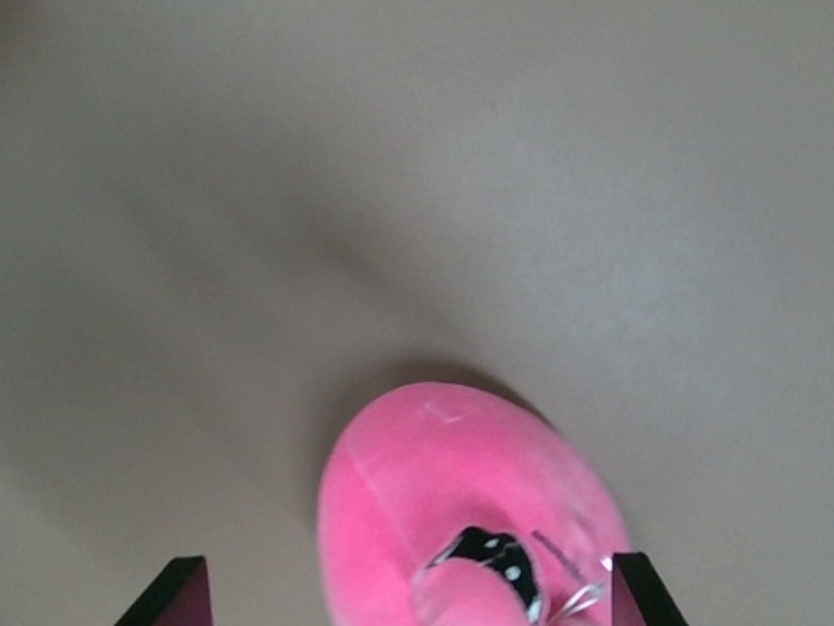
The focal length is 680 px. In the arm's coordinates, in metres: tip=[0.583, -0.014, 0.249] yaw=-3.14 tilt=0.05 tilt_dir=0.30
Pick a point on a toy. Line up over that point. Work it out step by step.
Toy: pixel (453, 544)
Spot straight below the gripper: (450, 382)
Gap right in the image ≈ 0.005 m
Gap up in the image ≈ -0.040 m
Image right, in the arm's axes = (cos(yaw), sin(yaw)) = (cos(-3.14), sin(-3.14)) = (-1.000, -0.002)
Image up, in the arm's axes = (-sin(yaw), cos(yaw)) = (0.002, -1.000)
Move = gap right · image right + gap up · image up = 0.005 · (-1.000, -0.002) + (-0.040) · (0.002, -1.000) = (-0.005, 0.040) m
Target = tip + move = (0.583, -0.014) + (-0.005, 0.040) = (0.578, 0.026) m
Distance to move = √((-0.005)² + 0.040²) = 0.040 m
Lined up before the move (within 0.02 m)? 0.040 ≥ 0.02, so no
